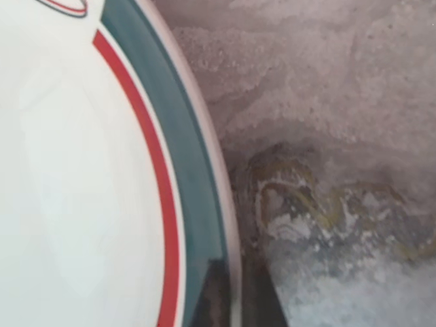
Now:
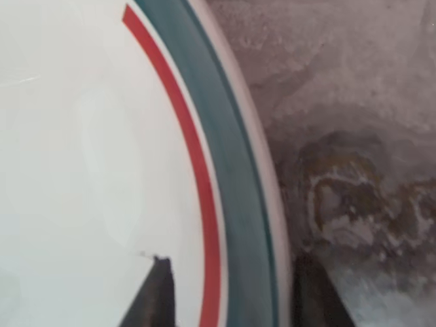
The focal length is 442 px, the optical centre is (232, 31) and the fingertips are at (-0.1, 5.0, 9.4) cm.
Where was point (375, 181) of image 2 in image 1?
[312, 184]
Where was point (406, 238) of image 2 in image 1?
[336, 231]
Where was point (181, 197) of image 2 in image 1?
[143, 201]
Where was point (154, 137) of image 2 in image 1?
[120, 149]
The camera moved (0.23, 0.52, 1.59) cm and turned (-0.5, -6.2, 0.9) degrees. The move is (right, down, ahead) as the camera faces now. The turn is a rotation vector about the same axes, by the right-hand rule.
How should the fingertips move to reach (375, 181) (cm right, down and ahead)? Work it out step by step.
Same point in image 1: (312, 184)
Lens distortion: small, but non-square pixels can throw off triangulation
Depth ≈ 9.9 cm
Right of the camera ≈ 3.2 cm
Down from the camera ≈ 3.2 cm
From the fingertips = (right, down, depth) - fingertips = (3.2, 3.2, 9.9) - (-0.1, 5.0, 9.4) = (3.3, -1.8, 0.5) cm
Between the fingers? maybe
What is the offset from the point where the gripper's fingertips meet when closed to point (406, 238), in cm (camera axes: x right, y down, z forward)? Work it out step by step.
Same point in image 1: (336, 231)
Lens distortion: small
With the camera's turn undone = (336, 231) rotated by (0.5, 6.2, -0.9) degrees = (391, 231)
Shift in x = 391 - 406 = -15 px
Pixels from centre = 391 - 232 = 159 px
Depth = (focal length · move right - pixels from centre · move ahead) / shift = (442 · 0.23 - 159 · 1.59) / (-15) = (101.66 - 252.81) / (-15) = -151.15 / (-15) = 10.1 cm
Right of the camera ≈ 4.0 cm
Down from the camera ≈ 4.4 cm
From the fingertips = (right, down, depth) - fingertips = (4.0, 4.4, 10.1) - (-0.1, 5.0, 9.4) = (4.1, -0.6, 0.7) cm
Between the fingers? maybe
